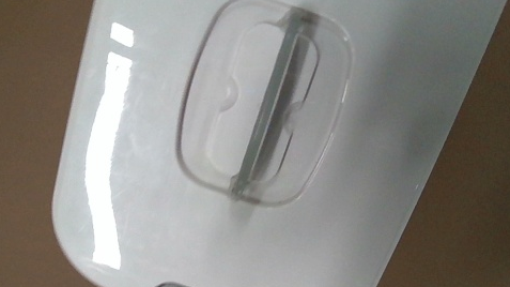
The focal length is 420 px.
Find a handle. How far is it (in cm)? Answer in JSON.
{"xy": [267, 107], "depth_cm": 26.6}
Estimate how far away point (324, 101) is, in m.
0.264
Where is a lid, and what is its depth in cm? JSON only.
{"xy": [158, 91], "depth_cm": 26.7}
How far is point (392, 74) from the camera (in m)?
0.257
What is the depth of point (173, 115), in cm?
27.0
